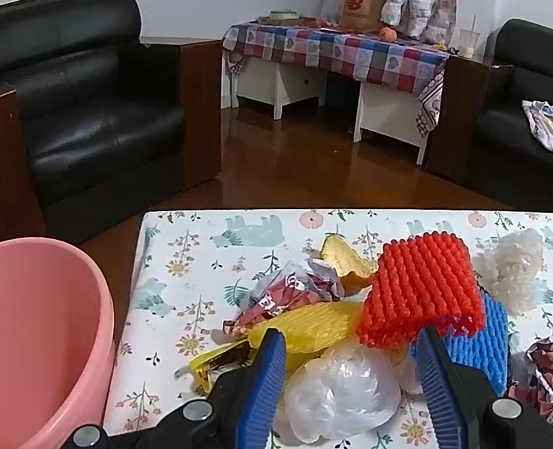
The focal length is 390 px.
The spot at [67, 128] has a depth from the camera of 107.9 centimetres.
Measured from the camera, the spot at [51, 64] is 122.6 centimetres away.
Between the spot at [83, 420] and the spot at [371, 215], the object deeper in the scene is the spot at [371, 215].
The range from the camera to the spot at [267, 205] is 137.1 centimetres.
